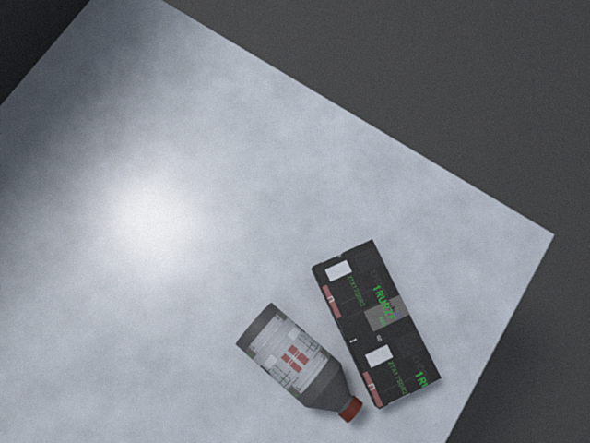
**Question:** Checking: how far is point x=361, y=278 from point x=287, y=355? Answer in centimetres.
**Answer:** 13.7

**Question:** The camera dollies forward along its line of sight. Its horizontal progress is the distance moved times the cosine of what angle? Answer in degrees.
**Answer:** 77

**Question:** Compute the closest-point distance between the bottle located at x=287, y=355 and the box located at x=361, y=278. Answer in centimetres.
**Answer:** 1.5

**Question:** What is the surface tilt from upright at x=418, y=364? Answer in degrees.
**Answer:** 90

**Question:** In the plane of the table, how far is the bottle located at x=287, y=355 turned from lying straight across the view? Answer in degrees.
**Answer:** 40

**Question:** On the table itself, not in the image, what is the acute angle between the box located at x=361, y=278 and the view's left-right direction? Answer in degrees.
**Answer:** 65

